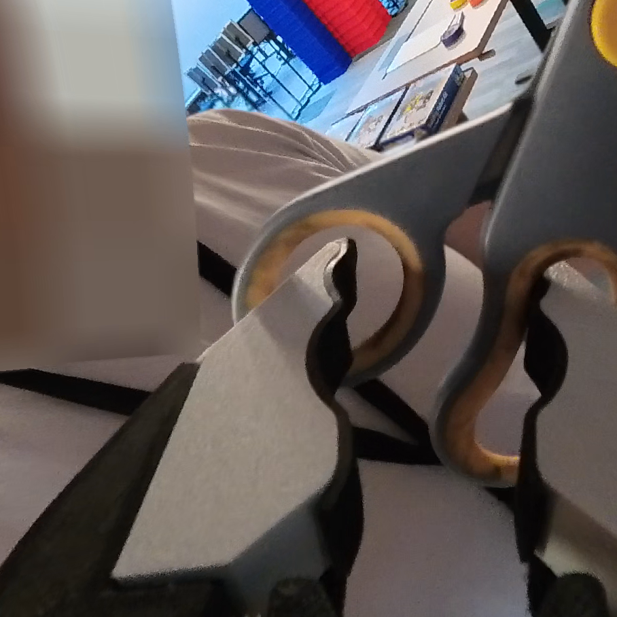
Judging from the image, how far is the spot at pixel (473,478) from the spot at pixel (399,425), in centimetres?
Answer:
Approximately 16.0 centimetres.
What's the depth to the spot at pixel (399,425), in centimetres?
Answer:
The depth is 28.5 centimetres.
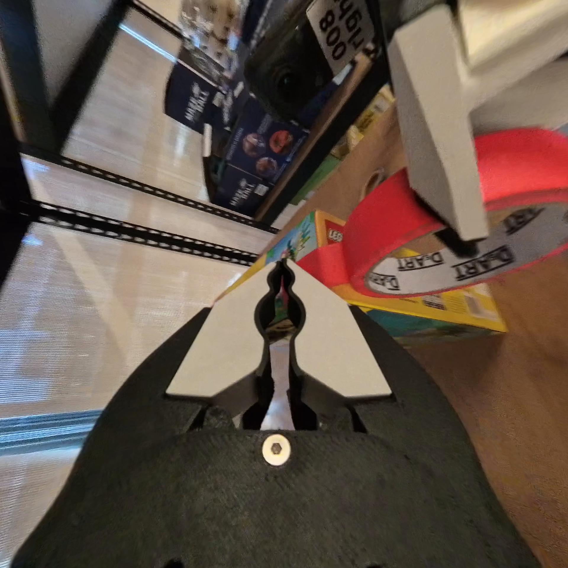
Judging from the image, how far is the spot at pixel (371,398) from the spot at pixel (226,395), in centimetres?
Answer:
Approximately 3.9 centimetres.
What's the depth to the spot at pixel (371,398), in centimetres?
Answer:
The depth is 6.4 centimetres.
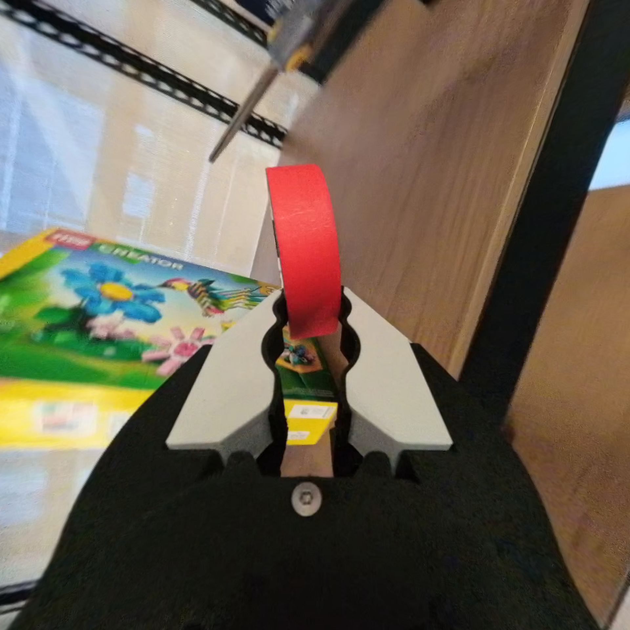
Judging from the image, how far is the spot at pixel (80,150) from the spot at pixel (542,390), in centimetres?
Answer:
Approximately 101.1 centimetres.
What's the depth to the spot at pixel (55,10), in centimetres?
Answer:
The depth is 43.8 centimetres.
